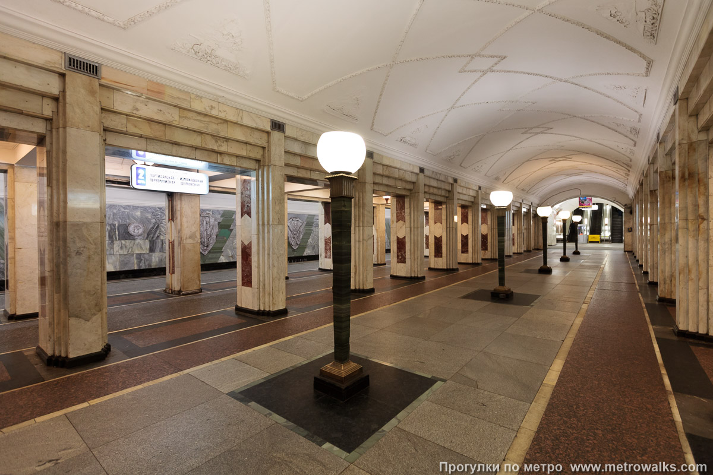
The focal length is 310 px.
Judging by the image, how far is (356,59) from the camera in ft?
19.3

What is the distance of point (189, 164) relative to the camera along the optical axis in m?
6.13

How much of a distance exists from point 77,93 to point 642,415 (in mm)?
7005

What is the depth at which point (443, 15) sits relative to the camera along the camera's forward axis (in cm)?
508

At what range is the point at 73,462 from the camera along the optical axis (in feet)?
7.18

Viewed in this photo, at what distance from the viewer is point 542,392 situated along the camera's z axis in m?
3.04

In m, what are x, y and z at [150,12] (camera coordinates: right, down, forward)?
(-2.68, -2.93, 4.09)

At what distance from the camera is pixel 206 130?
545 centimetres

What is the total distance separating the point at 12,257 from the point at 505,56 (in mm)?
10796

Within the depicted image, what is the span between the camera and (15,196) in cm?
641

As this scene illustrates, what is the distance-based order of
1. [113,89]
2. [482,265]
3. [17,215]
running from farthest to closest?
[482,265], [17,215], [113,89]

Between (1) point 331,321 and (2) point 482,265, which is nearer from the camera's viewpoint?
(1) point 331,321

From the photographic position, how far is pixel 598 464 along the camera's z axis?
6.86 ft

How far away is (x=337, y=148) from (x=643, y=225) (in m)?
14.9

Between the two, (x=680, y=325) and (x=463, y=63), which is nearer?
(x=680, y=325)

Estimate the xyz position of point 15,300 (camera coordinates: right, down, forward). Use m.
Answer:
(-6.77, 1.26, 6.25)

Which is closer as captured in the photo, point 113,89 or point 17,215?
point 113,89

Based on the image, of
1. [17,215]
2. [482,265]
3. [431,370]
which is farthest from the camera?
[482,265]

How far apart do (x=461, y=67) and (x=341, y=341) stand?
20.8ft

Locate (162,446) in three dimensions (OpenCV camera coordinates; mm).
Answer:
(-1443, 1553, 2338)

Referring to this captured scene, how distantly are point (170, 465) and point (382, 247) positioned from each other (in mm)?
13813

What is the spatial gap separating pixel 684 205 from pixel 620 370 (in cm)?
308

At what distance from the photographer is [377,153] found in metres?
9.20
